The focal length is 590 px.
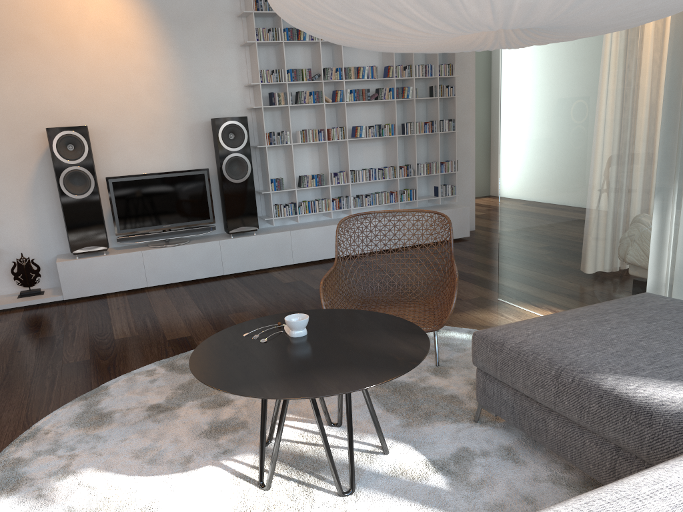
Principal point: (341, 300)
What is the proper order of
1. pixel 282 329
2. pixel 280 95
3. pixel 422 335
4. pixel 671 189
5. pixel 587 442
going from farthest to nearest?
pixel 280 95
pixel 671 189
pixel 282 329
pixel 422 335
pixel 587 442

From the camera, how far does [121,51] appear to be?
4.73 metres

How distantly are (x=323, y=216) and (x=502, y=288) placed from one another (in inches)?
90.9

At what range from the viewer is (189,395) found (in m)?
2.87

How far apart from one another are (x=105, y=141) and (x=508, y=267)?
133 inches

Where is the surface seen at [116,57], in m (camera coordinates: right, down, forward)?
(-1.80, -1.94, 4.72)

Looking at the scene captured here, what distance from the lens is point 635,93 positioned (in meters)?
2.78

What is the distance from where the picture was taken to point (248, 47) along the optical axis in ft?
16.7

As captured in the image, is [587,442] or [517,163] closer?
[587,442]

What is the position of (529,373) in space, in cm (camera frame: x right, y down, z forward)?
(65, 25, 204)

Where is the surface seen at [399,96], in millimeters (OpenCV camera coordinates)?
(549, -1920, 5550)

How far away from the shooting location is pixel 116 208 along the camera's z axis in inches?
190

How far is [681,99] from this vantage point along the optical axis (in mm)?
2579

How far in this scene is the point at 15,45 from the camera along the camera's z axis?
444 cm

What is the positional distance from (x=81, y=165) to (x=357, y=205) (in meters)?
2.43

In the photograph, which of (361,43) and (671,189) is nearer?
(361,43)

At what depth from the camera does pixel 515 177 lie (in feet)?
12.0

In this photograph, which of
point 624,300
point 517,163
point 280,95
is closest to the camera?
point 624,300

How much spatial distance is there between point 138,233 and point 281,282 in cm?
127

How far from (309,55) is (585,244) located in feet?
10.7

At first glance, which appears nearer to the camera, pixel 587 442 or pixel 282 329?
pixel 587 442

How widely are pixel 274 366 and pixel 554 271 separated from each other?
2.18 metres

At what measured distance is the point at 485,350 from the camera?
89.2 inches
